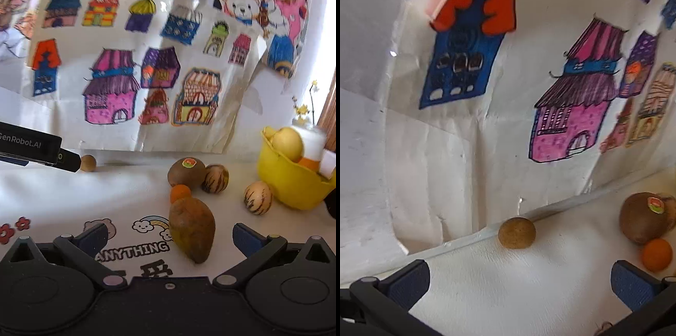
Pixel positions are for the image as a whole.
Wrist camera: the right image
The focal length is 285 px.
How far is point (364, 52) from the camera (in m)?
0.093
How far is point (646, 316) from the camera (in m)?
0.070
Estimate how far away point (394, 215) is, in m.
0.132
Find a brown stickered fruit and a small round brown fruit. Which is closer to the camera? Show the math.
Brown stickered fruit: pixel (643, 218), depth ≈ 27.5 cm
Small round brown fruit: pixel (517, 232), depth ≈ 22.4 cm
Depths: 22.4 < 27.5
Answer: small round brown fruit
